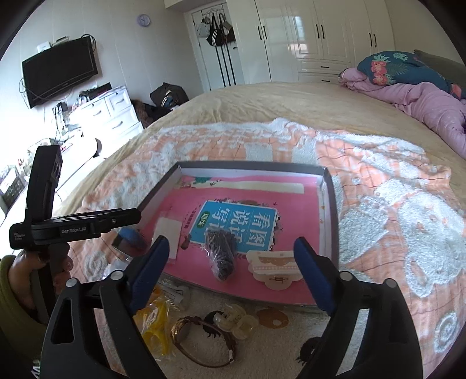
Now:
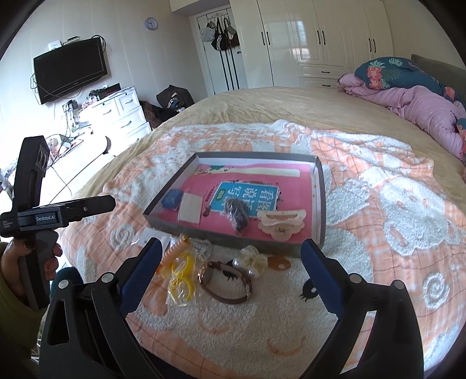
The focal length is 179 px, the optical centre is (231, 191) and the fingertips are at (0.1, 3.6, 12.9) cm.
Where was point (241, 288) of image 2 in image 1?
[224, 348]
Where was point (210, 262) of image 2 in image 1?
[186, 317]
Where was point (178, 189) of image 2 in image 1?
[155, 209]
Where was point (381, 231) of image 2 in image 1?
[401, 269]
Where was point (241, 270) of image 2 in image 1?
[223, 331]
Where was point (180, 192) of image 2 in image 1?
[156, 213]
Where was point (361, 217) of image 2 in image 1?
[379, 251]
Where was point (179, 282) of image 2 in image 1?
[151, 336]
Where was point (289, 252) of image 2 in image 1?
[287, 306]
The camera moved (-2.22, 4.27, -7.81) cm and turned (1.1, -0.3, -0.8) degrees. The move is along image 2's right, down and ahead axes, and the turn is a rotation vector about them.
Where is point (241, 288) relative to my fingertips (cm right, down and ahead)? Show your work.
Same point in image 1: (224, 348)
Lens distortion: too large to triangulate
Depth by eye ≈ 21.1 cm
Right of the camera ≈ 1.3 cm
Down from the camera ≈ 12.7 cm
Offset = (right, down, depth) - fingertips = (1.3, 12.7, 21.1) - (0.1, 3.6, 12.9) = (1.2, 9.1, 8.2) cm
Is that point where the fingertips would close? no
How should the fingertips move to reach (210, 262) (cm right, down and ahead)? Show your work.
Same point in image 1: (186, 317)
Lens distortion: too large to triangulate
Depth by eye ≈ 23.0 cm
Right of the camera ≈ -2.8 cm
Down from the camera ≈ 9.7 cm
Offset = (right, down, depth) - fingertips = (-2.8, 9.7, 23.0) - (0.1, 3.6, 12.9) = (-2.9, 6.1, 10.1) cm
Is that point where the fingertips would close? no
